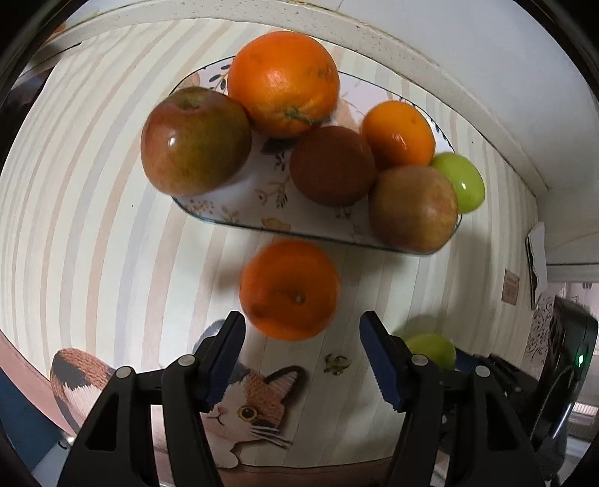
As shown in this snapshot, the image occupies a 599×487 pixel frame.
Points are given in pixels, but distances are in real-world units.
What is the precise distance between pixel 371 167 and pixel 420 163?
51mm

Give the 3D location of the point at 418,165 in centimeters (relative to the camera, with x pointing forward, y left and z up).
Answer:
(12.9, -7.8, 5.8)

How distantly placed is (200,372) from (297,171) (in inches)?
4.68

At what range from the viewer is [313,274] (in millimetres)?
123

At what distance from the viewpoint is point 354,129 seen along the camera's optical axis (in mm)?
181

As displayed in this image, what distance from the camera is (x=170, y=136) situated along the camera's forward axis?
85mm

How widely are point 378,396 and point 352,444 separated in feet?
0.211

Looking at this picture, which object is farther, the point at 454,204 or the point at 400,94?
the point at 400,94

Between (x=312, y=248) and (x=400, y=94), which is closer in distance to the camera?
(x=312, y=248)

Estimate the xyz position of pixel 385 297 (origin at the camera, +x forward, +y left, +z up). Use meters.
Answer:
(0.187, -0.073, -0.037)

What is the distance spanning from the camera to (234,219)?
0.137m

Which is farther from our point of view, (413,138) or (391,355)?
(413,138)

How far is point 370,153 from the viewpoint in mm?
133

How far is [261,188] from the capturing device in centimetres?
15.9

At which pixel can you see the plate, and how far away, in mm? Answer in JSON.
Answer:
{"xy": [239, 221], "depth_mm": 137}

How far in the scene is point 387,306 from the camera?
0.616 feet

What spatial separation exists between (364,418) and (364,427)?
0.014 metres

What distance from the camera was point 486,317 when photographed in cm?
22.7
